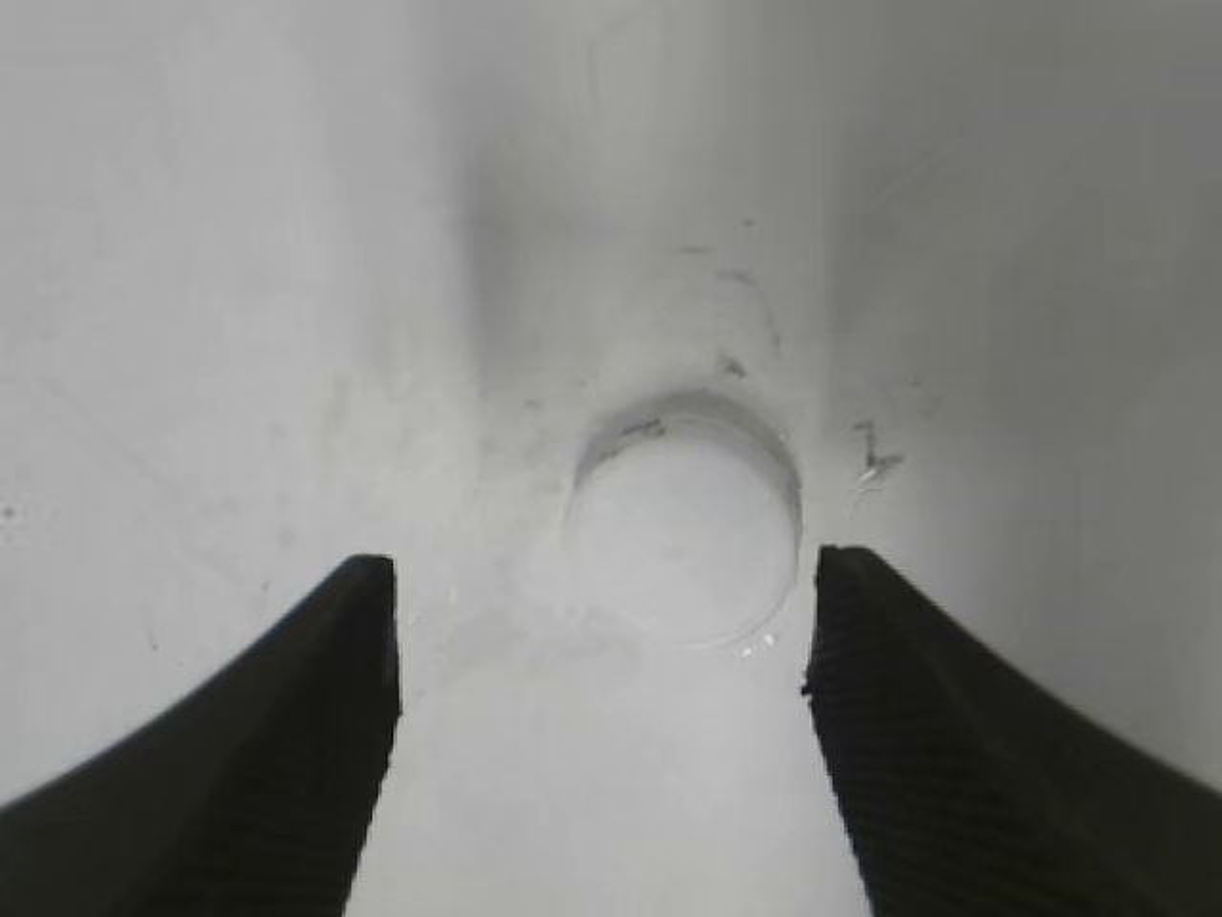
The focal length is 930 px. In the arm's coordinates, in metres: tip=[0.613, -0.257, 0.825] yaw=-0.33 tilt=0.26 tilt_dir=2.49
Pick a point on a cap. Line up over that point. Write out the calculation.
Cap: at (684, 520)
Where the gripper would land: (653, 511)
Gap right in the picture: about 0.006 m
Gap up in the picture: about -0.001 m
Picture right, in the arm's axes = (cos(yaw), sin(yaw)) = (cos(-0.33), sin(-0.33)) = (0.946, -0.324)
Picture up, in the arm's axes = (-sin(yaw), cos(yaw)) = (0.324, 0.946)
Move = gap right * picture right + gap up * picture up = 0.006 * (0.946, -0.324) + (-0.001) * (0.324, 0.946) = (0.005, -0.003) m
Target = tip + move = (0.613, -0.257) + (0.005, -0.003) = (0.618, -0.260) m
Length of the move = sqrt(0.005^2 + (-0.003)^2) = 0.006 m
Lined up before moving (within 0.02 m)? 0.006 < 0.02, so yes
